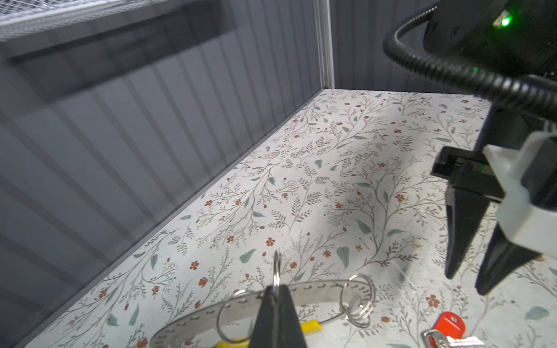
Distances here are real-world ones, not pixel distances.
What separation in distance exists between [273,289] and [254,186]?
40.8cm

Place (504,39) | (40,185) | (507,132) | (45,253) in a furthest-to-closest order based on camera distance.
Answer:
1. (45,253)
2. (40,185)
3. (507,132)
4. (504,39)

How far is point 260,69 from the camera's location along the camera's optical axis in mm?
614

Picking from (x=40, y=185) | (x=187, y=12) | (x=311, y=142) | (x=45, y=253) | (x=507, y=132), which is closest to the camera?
(x=507, y=132)

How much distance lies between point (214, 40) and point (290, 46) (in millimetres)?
284

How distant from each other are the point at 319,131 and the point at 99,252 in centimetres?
58.4

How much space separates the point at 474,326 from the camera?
23.2 centimetres

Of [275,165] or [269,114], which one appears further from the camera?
[269,114]

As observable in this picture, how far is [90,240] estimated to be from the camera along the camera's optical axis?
1.339 feet

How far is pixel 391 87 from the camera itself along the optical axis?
29.01 inches

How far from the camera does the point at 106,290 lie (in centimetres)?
37.6

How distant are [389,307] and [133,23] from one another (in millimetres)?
582

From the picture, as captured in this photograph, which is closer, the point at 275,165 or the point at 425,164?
the point at 425,164

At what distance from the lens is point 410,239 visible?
1.043 ft

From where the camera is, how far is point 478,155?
0.17 m

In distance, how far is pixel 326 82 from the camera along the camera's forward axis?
2.841 ft

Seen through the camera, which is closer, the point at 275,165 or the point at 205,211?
the point at 205,211

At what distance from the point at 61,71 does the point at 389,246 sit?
0.57 m

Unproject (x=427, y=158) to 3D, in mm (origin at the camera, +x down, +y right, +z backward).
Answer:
(-29, 303, -432)

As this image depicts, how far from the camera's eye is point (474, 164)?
16.6 centimetres

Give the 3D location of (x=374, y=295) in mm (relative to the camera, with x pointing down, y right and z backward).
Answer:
(149, 125, -273)

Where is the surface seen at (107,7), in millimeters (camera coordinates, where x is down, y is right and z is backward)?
(-243, -267, -327)

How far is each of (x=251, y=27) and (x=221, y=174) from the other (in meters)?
0.38
